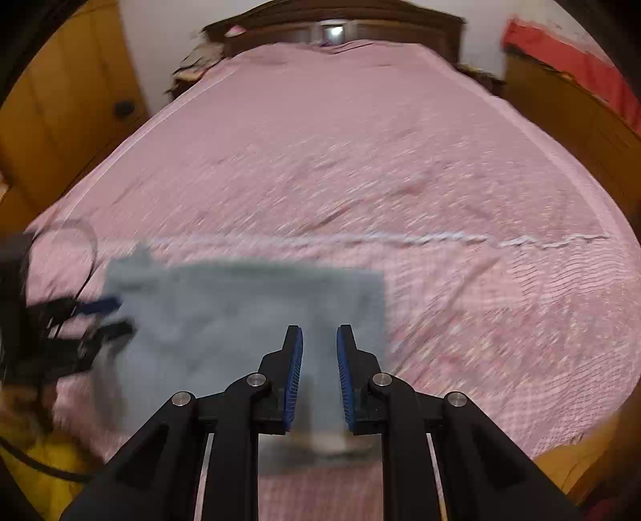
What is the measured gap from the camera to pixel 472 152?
316 millimetres

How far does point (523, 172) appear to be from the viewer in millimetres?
283

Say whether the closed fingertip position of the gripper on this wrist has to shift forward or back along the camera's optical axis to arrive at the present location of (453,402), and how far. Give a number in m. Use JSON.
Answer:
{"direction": "back", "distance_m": 0.065}

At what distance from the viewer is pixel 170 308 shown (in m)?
0.196

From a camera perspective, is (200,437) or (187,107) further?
(187,107)

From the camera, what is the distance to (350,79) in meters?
0.624

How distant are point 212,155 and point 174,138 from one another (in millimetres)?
244

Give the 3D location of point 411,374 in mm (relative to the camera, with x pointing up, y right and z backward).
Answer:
(-80, 66, -163)

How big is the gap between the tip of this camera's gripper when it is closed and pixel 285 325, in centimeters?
5.9

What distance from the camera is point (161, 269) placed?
223mm

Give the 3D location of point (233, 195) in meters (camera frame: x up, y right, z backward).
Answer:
(0.093, -0.115, -0.298)

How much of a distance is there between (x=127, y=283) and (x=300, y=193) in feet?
0.762

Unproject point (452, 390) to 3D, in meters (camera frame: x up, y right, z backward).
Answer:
(-0.093, 0.099, -0.152)

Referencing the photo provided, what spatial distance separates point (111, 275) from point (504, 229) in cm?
46.9

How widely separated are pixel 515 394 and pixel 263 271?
0.240m

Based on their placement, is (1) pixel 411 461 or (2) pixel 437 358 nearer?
(1) pixel 411 461

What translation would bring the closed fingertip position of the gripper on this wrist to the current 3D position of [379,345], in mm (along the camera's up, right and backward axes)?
(-20, 41, -39)

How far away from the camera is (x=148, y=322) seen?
191mm

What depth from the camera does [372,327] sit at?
175mm

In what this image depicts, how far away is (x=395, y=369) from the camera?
0.166 meters

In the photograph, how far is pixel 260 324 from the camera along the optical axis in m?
0.182

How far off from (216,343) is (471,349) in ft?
0.671

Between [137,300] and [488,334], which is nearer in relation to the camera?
[488,334]

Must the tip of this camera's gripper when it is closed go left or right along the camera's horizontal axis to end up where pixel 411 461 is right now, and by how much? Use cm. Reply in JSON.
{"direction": "right", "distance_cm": 2.1}

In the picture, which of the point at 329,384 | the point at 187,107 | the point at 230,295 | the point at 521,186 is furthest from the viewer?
the point at 187,107

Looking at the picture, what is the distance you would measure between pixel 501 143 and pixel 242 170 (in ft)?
1.574

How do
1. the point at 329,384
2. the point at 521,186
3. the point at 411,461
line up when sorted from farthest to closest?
1. the point at 521,186
2. the point at 329,384
3. the point at 411,461
